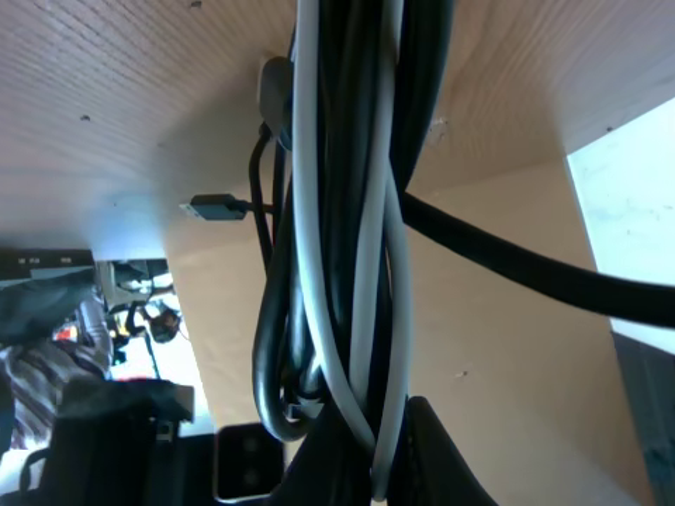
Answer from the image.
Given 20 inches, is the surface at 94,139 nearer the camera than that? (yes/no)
yes
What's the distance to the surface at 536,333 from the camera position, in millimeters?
870 millimeters
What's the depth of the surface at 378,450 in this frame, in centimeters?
7.8 centimeters
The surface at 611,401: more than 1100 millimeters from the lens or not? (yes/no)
no
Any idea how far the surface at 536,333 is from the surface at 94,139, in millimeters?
836 millimeters
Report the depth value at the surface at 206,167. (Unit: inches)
14.5 inches
